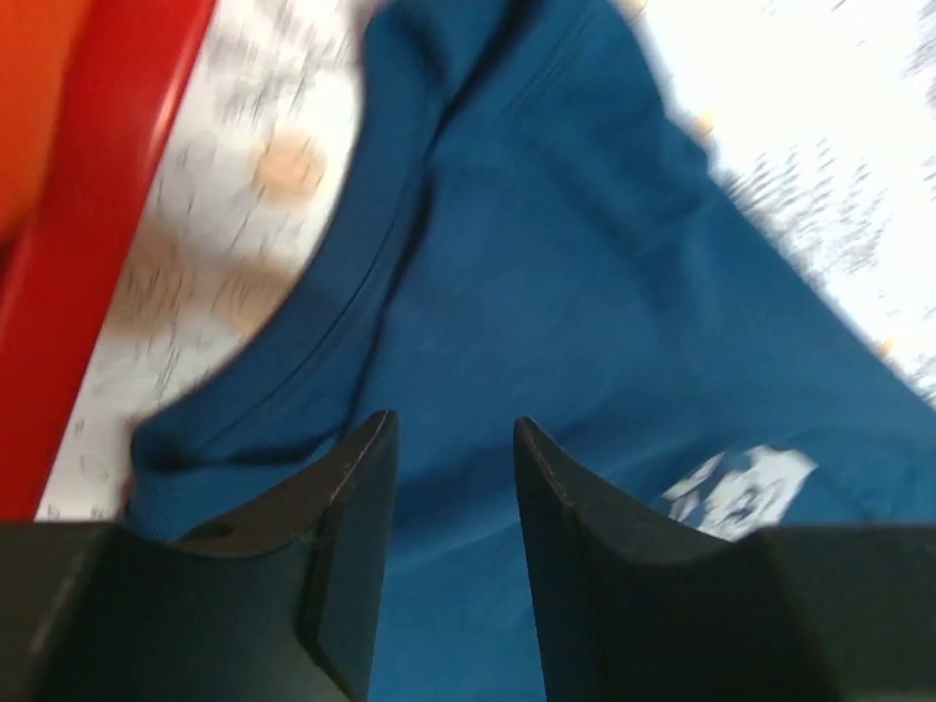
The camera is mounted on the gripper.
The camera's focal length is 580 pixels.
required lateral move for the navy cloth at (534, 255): right
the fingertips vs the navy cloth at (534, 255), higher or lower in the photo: lower
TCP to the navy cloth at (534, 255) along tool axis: 7.6 cm
